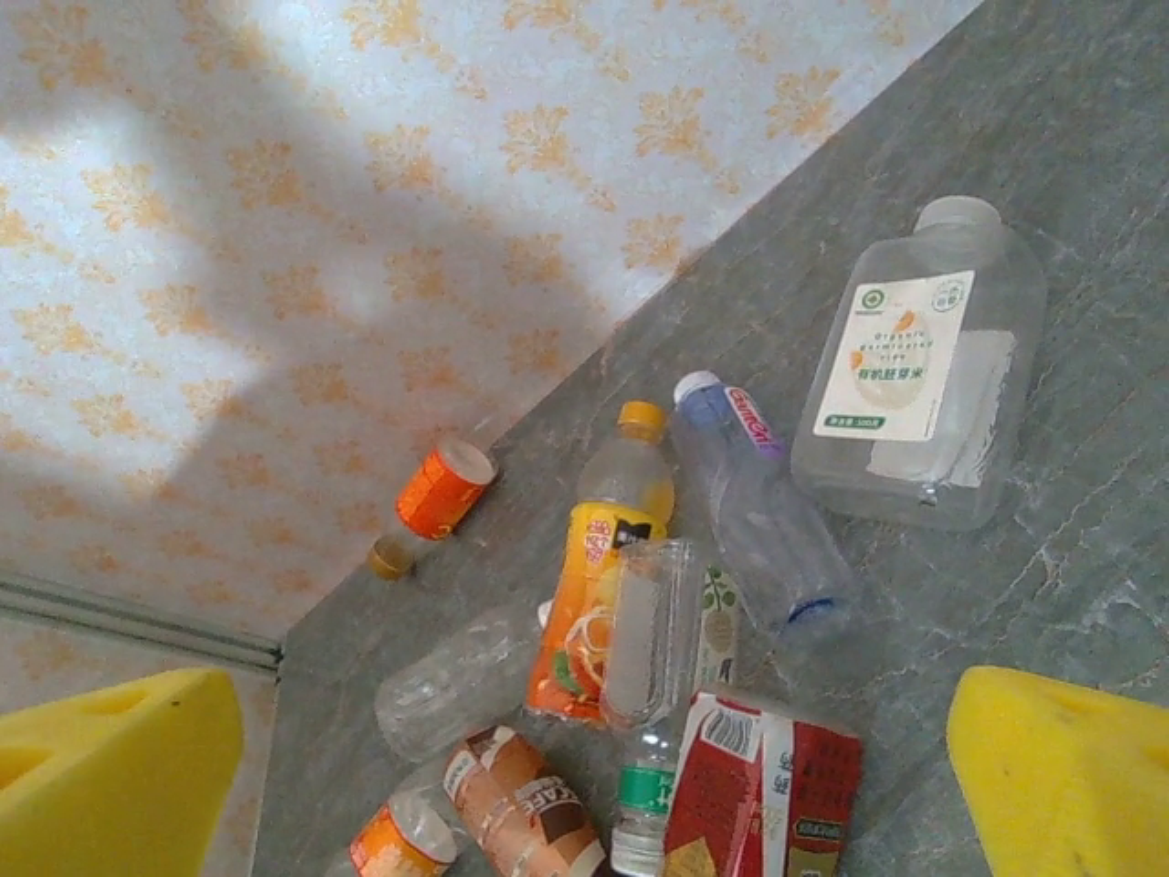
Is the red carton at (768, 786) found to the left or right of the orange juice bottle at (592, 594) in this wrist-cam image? right
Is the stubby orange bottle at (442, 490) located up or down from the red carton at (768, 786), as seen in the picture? up
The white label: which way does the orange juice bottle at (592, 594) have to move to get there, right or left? right
